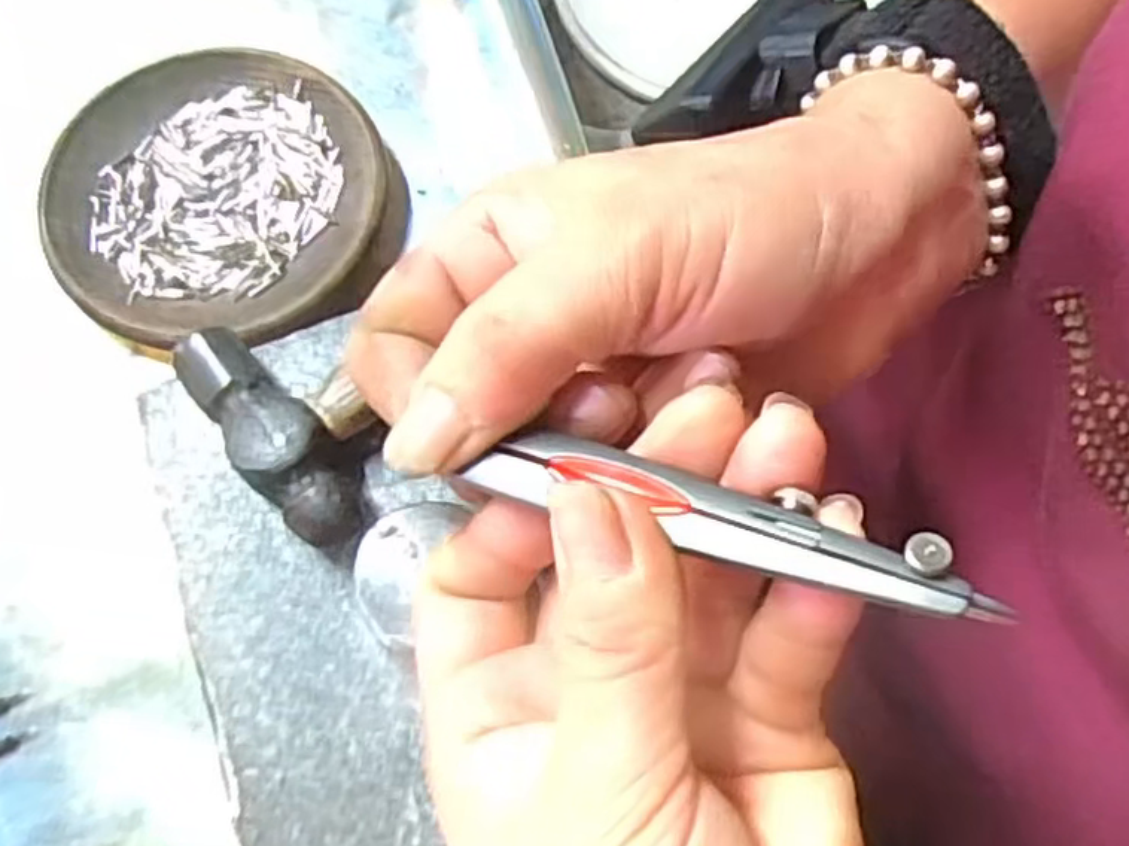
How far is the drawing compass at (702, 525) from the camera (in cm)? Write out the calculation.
Opposite edges: (483, 455), (1013, 614)
Physical span ≈ 9.1 cm
Span in the image = √((1013 - 483)² + (614 - 455)²) = 553 px
Focal length ≈ 960 px
Depth = focal length × physical span / span in the image = 960 × 9.1 / 553 = 15.8 cm
